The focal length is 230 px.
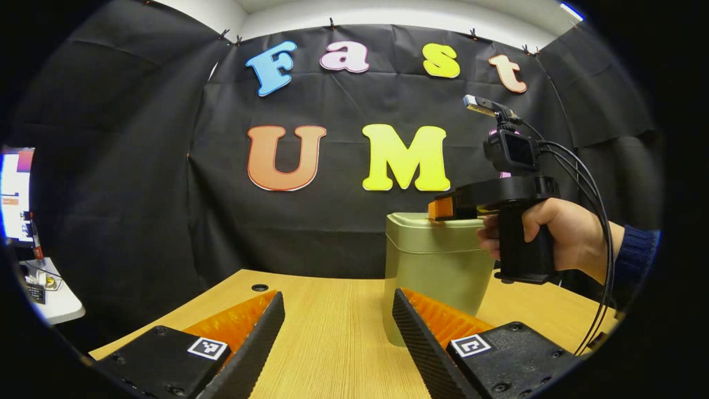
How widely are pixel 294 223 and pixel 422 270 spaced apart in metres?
0.547

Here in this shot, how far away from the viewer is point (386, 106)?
820mm

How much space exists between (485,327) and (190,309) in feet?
1.858

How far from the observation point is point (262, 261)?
73.0 cm

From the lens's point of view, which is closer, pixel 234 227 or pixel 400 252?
pixel 400 252

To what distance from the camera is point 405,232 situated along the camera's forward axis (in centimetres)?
30.0

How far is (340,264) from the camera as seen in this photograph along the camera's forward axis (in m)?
0.749

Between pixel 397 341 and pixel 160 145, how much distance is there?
984mm

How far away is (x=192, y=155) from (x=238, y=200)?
0.306 meters

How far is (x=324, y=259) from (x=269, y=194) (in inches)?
12.80

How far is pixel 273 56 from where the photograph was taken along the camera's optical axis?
2.581 feet

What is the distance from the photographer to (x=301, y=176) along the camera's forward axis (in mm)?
764

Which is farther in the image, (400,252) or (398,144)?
(398,144)

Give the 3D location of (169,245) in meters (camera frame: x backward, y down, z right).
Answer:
(-0.606, 0.191, -0.684)

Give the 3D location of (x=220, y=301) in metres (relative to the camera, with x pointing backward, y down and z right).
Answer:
(-0.427, 0.288, -0.331)

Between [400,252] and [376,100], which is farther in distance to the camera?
[376,100]

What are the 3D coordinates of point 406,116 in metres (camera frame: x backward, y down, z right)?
(-0.810, -0.373, 0.207)

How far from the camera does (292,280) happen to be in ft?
2.060

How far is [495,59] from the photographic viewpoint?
0.761 meters

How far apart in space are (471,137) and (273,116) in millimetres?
782

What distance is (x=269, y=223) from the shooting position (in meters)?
0.739
